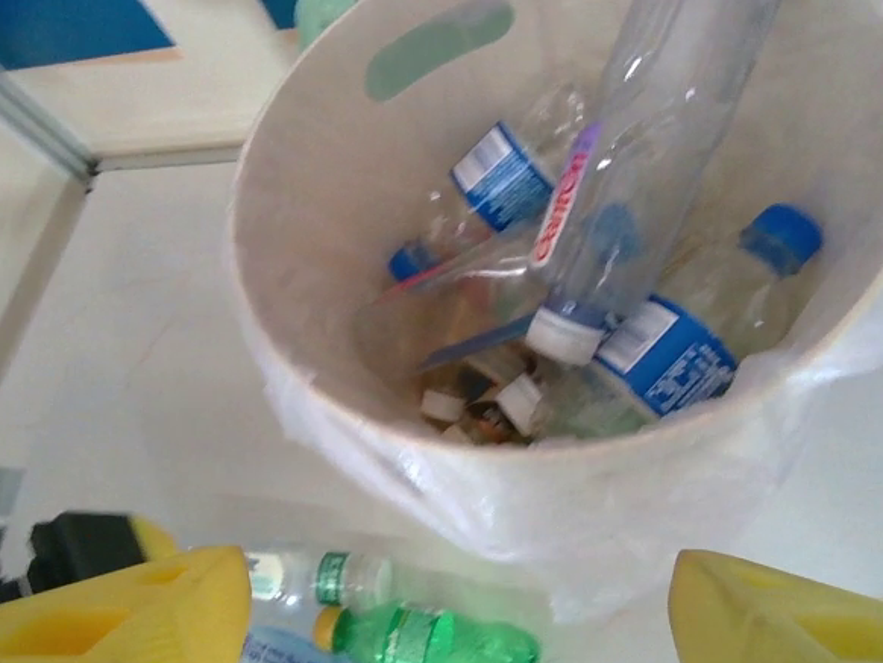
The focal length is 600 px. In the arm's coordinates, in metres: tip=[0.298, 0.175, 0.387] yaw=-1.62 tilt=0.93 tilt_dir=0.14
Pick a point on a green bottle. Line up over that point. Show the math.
Green bottle: at (433, 659)
Where the gripper would land: (587, 629)
Error right in the picture ≈ -0.097 m
Error up in the picture ≈ -0.019 m
Picture right, in the arm's axes = (cos(yaw), sin(yaw)) = (cos(-1.62), sin(-1.62)) = (-0.049, -0.999)
Picture up, in the arm's axes = (-sin(yaw), cos(yaw)) = (0.999, -0.049)
Move = error right · picture right + error up · picture up = -0.097 · (-0.049, -0.999) + (-0.019) · (0.999, -0.049) = (-0.014, 0.098) m
Target = tip + move = (0.298, 0.175) + (-0.014, 0.098) = (0.284, 0.273) m
Length of the move = √((-0.014)² + 0.098²) = 0.099 m
Lined up to begin with (within 0.02 m)? 0.099 ≥ 0.02, so no
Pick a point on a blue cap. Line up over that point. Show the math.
Blue cap: at (791, 228)
Where the gripper would land: (587, 629)
Error right in the picture ≈ 0.117 m
Error up in the picture ≈ 0.161 m
Picture right, in the arm's axes = (cos(yaw), sin(yaw)) = (cos(-1.62), sin(-1.62)) = (-0.049, -0.999)
Picture up, in the arm's axes = (-sin(yaw), cos(yaw)) = (0.999, -0.049)
Move = error right · picture right + error up · picture up = 0.117 · (-0.049, -0.999) + 0.161 · (0.999, -0.049) = (0.155, -0.125) m
Target = tip + move = (0.298, 0.175) + (0.155, -0.125) = (0.453, 0.050) m
Length of the move = √(0.155² + (-0.125)²) = 0.199 m
Lined up to begin with (within 0.02 m)? 0.199 ≥ 0.02, so no
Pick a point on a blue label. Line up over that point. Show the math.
Blue label: at (501, 182)
Where the gripper would land: (587, 629)
Error right in the picture ≈ -0.016 m
Error up in the picture ≈ 0.223 m
Picture right, in the arm's axes = (cos(yaw), sin(yaw)) = (cos(-1.62), sin(-1.62)) = (-0.049, -0.999)
Picture up, in the arm's axes = (-sin(yaw), cos(yaw)) = (0.999, -0.049)
Move = error right · picture right + error up · picture up = -0.016 · (-0.049, -0.999) + 0.223 · (0.999, -0.049) = (0.224, 0.005) m
Target = tip + move = (0.298, 0.175) + (0.224, 0.005) = (0.522, 0.180) m
Length of the move = √(0.224² + 0.005²) = 0.224 m
Lined up to begin with (within 0.02 m)? 0.224 ≥ 0.02, so no
